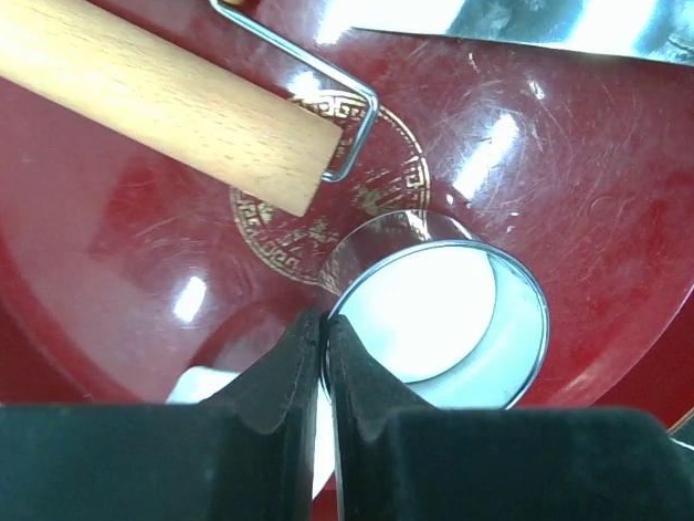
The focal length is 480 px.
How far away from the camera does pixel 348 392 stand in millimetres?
84

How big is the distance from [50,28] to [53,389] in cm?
14.3

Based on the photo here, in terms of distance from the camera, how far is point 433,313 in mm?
151

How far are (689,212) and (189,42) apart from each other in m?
0.179

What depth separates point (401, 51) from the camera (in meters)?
0.151

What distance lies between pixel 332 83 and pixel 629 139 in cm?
10.0

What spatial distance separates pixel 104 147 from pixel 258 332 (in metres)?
0.089

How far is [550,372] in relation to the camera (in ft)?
0.644

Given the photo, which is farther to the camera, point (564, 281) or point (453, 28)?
point (564, 281)

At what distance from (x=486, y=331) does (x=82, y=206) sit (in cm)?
15.0

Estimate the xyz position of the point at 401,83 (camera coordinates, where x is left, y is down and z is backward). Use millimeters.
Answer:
(-18, -57, -155)

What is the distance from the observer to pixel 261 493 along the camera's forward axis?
0.167ft

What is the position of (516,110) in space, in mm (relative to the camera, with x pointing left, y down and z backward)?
(-55, -49, -158)

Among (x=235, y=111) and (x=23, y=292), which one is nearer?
(x=235, y=111)

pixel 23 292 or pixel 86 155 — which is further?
pixel 23 292

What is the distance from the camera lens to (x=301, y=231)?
0.175m

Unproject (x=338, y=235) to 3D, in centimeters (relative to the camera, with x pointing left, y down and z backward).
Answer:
(0.3, -0.9, -17.5)

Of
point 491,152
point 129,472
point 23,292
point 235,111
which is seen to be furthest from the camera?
point 23,292

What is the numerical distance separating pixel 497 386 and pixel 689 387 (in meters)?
0.080

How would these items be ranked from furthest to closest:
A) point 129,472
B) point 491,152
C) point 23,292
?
point 23,292
point 491,152
point 129,472

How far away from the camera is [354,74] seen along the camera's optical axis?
0.154 m

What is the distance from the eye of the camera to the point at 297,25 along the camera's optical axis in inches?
5.86

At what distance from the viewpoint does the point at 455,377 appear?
0.521 ft
